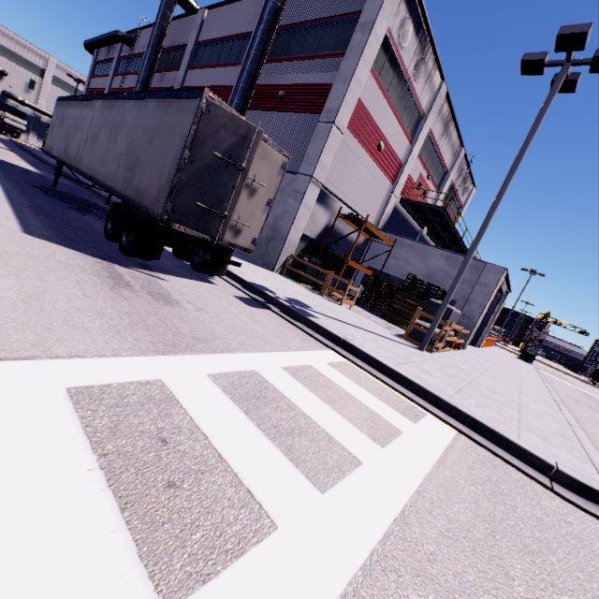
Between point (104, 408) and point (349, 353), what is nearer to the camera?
point (104, 408)

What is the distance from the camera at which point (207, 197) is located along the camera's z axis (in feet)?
21.5

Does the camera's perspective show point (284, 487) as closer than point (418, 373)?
Yes

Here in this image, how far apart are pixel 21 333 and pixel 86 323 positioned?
0.70 meters

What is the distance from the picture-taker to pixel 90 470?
1.94 meters

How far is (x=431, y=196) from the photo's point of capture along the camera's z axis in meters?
25.4

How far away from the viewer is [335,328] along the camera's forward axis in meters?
8.11

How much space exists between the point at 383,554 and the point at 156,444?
191 cm

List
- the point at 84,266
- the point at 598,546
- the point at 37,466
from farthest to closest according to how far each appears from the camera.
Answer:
the point at 84,266, the point at 598,546, the point at 37,466

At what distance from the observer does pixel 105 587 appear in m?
1.43

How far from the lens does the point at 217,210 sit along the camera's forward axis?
6.68 m

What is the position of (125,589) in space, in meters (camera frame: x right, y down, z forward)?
(-0.84, 1.41, 1.45)

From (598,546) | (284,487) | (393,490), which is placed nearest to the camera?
(284,487)

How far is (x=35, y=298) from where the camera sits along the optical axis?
12.2ft

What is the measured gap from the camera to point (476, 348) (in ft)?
72.4

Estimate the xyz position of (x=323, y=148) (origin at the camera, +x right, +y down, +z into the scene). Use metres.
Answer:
(1.11, -7.05, 13.96)

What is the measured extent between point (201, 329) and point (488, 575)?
4362 mm

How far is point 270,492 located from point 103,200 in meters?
18.6

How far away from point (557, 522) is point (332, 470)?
316 cm

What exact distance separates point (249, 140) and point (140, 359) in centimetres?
521

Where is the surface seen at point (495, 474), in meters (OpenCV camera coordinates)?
(2.78, 2.49, 4.25)

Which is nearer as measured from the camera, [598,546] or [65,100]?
[598,546]

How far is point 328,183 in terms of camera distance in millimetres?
15477
